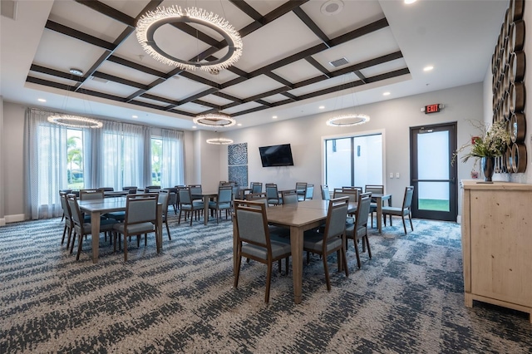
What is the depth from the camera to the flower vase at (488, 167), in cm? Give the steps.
Opposite edges: (487, 156), (487, 182)
Actual size parallel to the image plane ≈ 26.5 cm
Size in pixels = 182 - 156 = 26 px
Focal length ≈ 240 px
Depth = focal length * actual size / size in pixels = 240 * 26.5 / 26 = 244.6 cm
